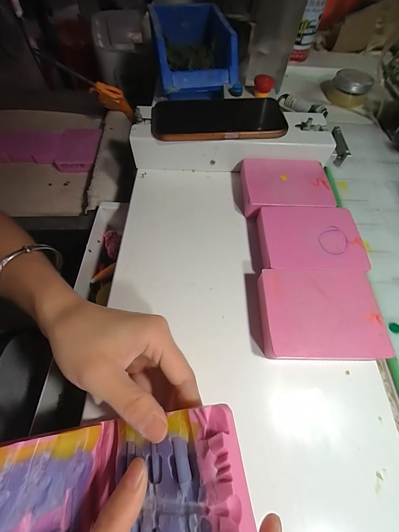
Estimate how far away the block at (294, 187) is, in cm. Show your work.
Endpoints: (242, 190), (328, 179)
Actual size ≈ 10.7 cm
Size in the image = √((328 − 242)² + (190 − 179)²) = 87 px
Focal length ≈ 230 px
Depth = focal length × actual size / size in the image = 230 × 10.7 / 87 = 28.3 cm
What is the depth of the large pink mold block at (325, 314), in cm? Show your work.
Endpoints: (260, 314), (382, 316)
Actual size ≈ 11.3 cm
Size in the image = √((382 − 260)² + (316 − 314)²) = 122 px
Depth = focal length × actual size / size in the image = 230 × 11.3 / 122 = 21.3 cm
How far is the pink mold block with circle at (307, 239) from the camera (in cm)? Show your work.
Endpoints: (259, 238), (362, 240)
Actual size ≈ 11.2 cm
Size in the image = √((362 − 259)² + (240 − 238)²) = 103 px
Depth = focal length × actual size / size in the image = 230 × 11.2 / 103 = 25.0 cm
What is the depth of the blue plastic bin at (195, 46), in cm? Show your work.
Endpoints: (192, 3), (192, 99)
Actual size ≈ 16.8 cm
Size in the image = 99 − 3 = 96 px
Depth = focal length × actual size / size in the image = 230 × 16.8 / 96 = 40.2 cm
